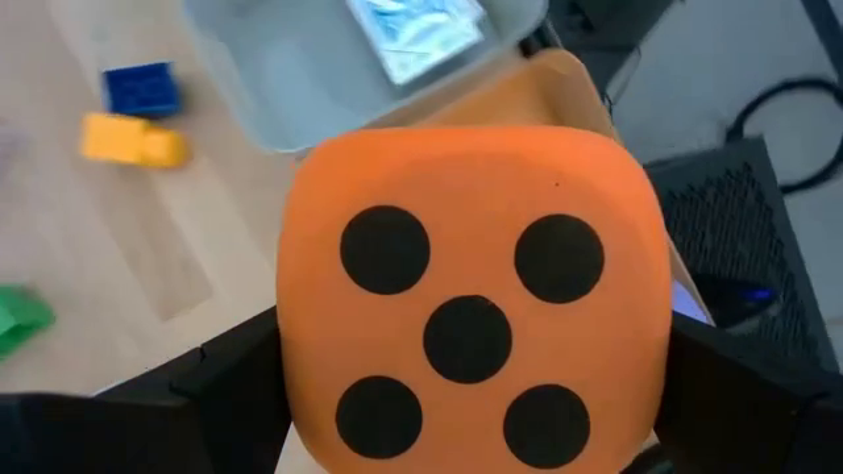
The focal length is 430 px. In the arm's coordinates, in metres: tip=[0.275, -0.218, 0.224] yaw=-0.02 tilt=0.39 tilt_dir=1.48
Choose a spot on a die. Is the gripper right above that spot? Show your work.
Die: pixel (476, 261)
Where the gripper would land: (464, 311)
Error right in the image: about -0.002 m
Error up in the image: about 0.013 m
Image right, in the arm's axes = (cos(yaw), sin(yaw)) = (cos(-0.02), sin(-0.02)) = (1.000, -0.020)
Image up, in the arm's axes = (-sin(yaw), cos(yaw)) = (0.020, 1.000)
Move = error right * image right + error up * image up = -0.002 * (1.000, -0.020) + 0.013 * (0.020, 1.000) = (-0.002, 0.013) m
Target = tip + move = (0.275, -0.218) + (-0.002, 0.013) = (0.273, -0.205) m
Distance to move = sqrt((-0.002)^2 + 0.013^2) = 0.013 m
Lined up (within 0.02 m)? 0.013 < 0.02, so yes
